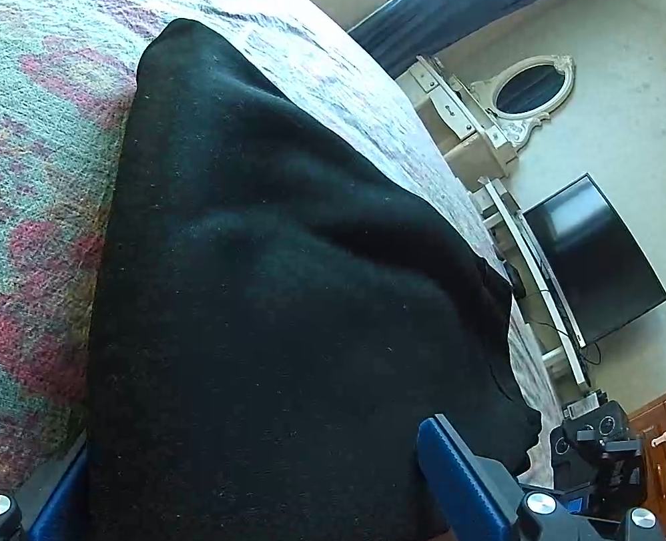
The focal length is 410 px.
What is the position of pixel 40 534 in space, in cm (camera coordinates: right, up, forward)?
(-4.9, -4.6, 4.6)

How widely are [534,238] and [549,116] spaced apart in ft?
3.87

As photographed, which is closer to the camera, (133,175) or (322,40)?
(133,175)

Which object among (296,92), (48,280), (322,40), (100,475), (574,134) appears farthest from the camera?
(574,134)

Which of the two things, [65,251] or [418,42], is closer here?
[65,251]

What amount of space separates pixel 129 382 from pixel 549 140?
307.3cm

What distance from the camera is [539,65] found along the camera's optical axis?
9.133 feet

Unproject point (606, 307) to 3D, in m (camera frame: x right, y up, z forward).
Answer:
(1.361, -0.140, 1.673)

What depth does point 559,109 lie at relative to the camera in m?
2.53

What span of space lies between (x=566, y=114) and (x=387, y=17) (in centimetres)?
156.7

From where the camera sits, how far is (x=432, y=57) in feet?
10.39

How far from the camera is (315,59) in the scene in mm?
601

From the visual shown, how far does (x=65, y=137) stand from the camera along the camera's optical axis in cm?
12.9

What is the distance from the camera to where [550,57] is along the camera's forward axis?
8.816 feet

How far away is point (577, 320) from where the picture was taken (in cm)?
174.4

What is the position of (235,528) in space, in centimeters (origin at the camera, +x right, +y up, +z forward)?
(-1.9, -5.4, 7.1)

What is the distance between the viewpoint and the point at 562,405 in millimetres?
1613

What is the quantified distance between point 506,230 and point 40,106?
2411mm

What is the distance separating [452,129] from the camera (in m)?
2.52

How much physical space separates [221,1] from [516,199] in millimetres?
2516

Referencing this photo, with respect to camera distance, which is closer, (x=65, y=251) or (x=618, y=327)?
(x=65, y=251)

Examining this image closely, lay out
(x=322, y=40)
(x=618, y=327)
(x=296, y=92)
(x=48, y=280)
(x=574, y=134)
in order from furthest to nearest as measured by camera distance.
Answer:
1. (x=574, y=134)
2. (x=618, y=327)
3. (x=322, y=40)
4. (x=296, y=92)
5. (x=48, y=280)

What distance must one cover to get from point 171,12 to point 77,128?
0.22m
